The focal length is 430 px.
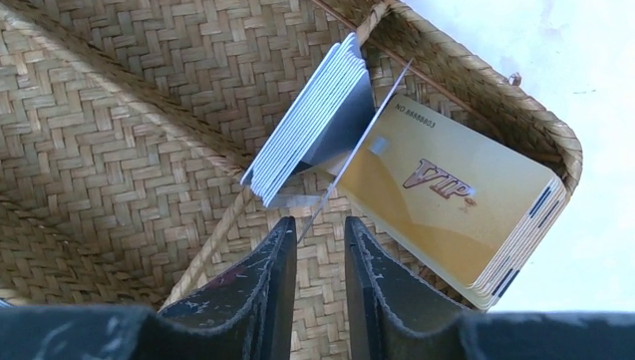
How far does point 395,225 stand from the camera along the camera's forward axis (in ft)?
0.62

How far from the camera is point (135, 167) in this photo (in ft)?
0.71

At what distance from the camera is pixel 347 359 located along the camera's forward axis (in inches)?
9.12

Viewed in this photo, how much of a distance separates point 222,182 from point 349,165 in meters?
0.06

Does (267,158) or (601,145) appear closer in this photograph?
(267,158)

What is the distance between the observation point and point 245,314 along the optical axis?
7.2 centimetres

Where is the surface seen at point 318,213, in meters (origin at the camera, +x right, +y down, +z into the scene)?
(0.001, 0.017, 0.221)

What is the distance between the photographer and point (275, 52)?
21.2cm

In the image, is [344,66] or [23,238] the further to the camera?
[23,238]

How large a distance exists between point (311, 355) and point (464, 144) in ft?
0.45

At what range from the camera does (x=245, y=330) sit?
0.07 m

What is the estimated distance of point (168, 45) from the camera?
209 mm

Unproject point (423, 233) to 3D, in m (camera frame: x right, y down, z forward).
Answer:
(0.044, 0.022, 0.179)

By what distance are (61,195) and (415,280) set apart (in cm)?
19.2

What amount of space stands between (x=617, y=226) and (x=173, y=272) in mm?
240

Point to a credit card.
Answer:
(354, 148)

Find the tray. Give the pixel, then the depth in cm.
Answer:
(110, 43), 20.7 cm

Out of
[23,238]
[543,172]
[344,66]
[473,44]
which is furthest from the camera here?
[473,44]

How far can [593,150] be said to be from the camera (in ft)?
0.74
